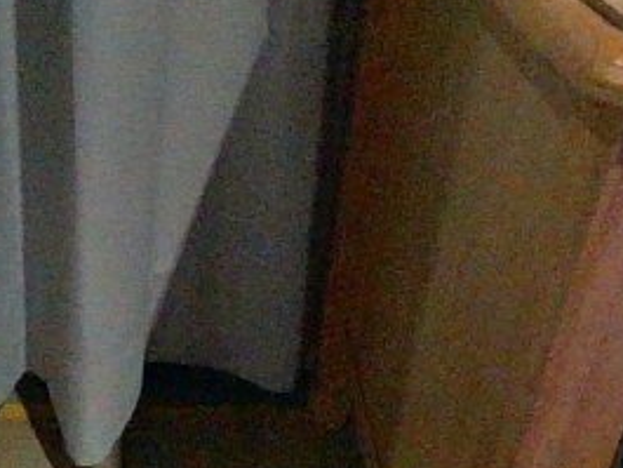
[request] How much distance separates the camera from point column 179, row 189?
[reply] ~721 millimeters
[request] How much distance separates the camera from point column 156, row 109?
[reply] ~628 millimeters
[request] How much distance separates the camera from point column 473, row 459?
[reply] ~416 millimeters
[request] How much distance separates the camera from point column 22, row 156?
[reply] ~664 millimeters
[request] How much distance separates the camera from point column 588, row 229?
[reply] ~312 millimeters
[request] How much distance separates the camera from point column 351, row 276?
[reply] ~679 millimeters
